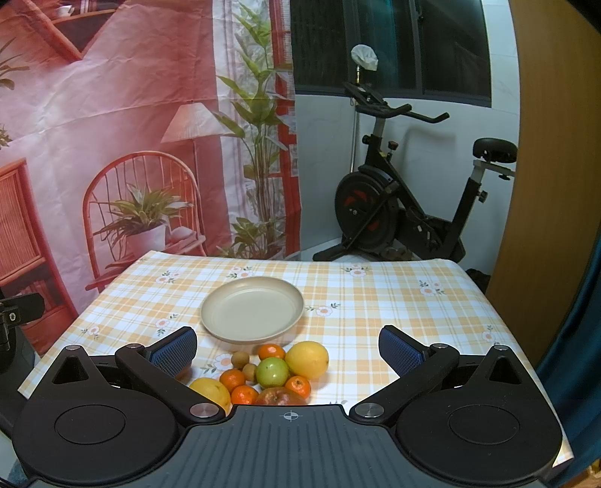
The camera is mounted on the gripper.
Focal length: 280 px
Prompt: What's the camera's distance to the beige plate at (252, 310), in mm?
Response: about 542 mm

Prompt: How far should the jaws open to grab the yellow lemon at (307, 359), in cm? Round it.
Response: about 6 cm

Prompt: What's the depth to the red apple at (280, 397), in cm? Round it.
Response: about 31 cm

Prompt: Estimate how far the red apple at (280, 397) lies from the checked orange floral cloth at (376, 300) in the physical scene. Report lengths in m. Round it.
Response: about 0.32 m

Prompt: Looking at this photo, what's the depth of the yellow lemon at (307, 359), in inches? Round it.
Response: about 15 in

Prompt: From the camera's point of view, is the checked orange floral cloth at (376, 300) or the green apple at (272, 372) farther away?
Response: the checked orange floral cloth

